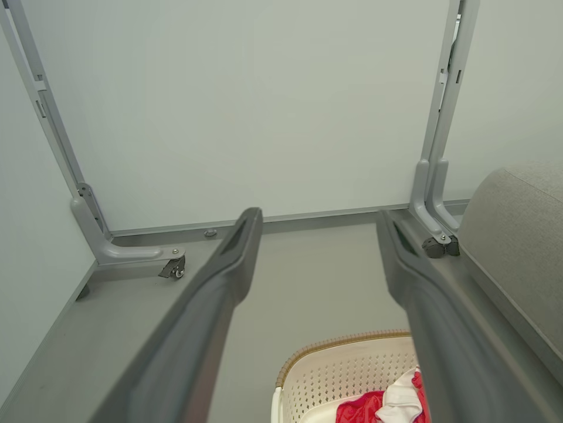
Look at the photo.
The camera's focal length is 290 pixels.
1. Which is closer: the surface at x=281, y=95, the surface at x=242, y=200?
surface at x=281, y=95
2. What is the depth value of the surface at x=80, y=178? In m, please. Just the number.
0.755
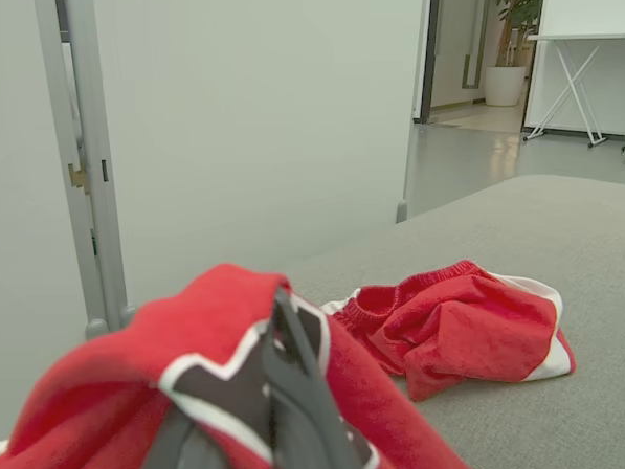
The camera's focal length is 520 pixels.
3. Which is closer: the surface at x=433, y=149, the surface at x=472, y=34?
surface at x=433, y=149
4. What is the depth value of the surface at x=442, y=174? In m, please. Just the number.
3.121
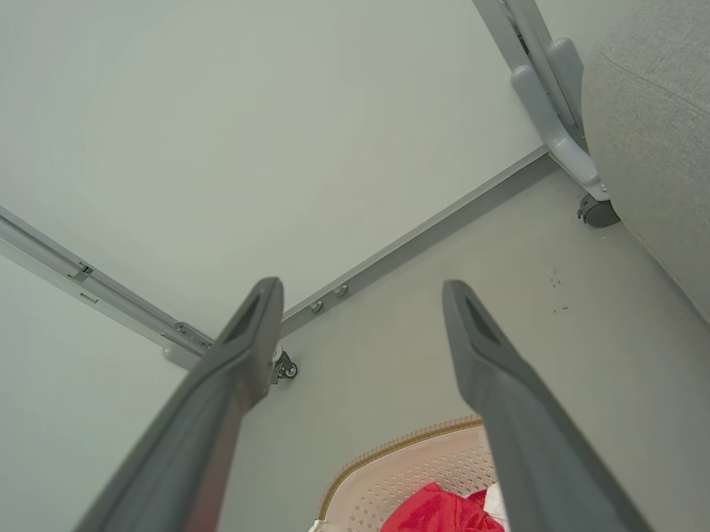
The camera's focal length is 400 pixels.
5. Which is closer: the surface at x=270, y=482, the surface at x=313, y=13?
surface at x=313, y=13
6. What is the depth value of the surface at x=145, y=175? In m, please. Just the number.
0.764
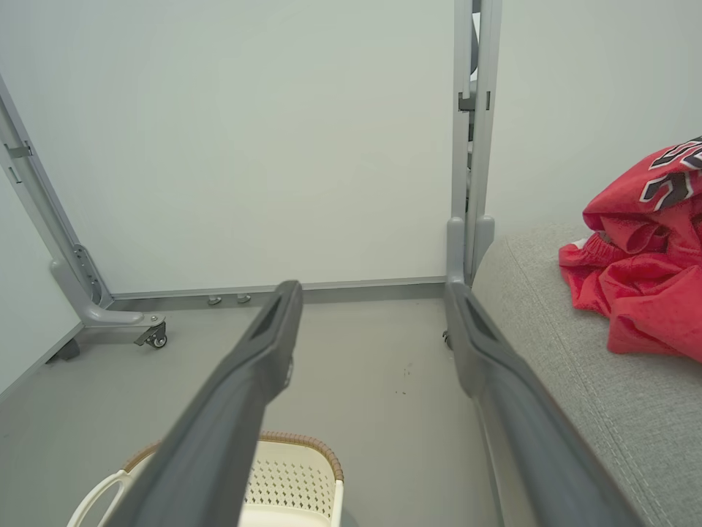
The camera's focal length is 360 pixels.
7. Which is closer: the surface at x=461, y=117, the surface at x=223, y=445?
surface at x=223, y=445
8. What is the depth value of the surface at x=108, y=188? In m, please. Just the number.
0.841
